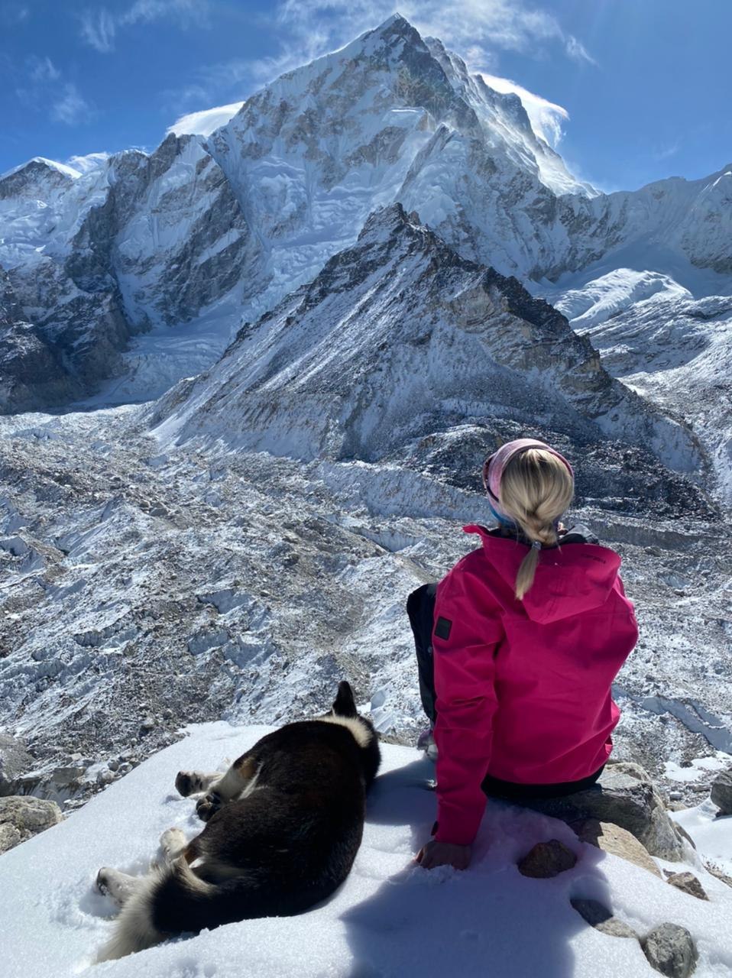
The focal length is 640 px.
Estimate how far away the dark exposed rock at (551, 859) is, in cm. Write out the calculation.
Opposite edges: (521, 875), (572, 849)
True span ≈ 21.4 cm
Span in pixels = sqrt((572 - 521)^2 + (875 - 849)^2) = 57 px
Distance = focal length * true span / span in pixels = 640 * 21.4 / 57 = 240.3 cm
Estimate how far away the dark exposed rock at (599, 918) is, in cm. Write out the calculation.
Opposite edges: (570, 899), (637, 937)
True span ≈ 25.9 cm
Span in pixels = sqrt((637 - 570)^2 + (937 - 899)^2) = 77 px
Distance = focal length * true span / span in pixels = 640 * 25.9 / 77 = 215.3 cm
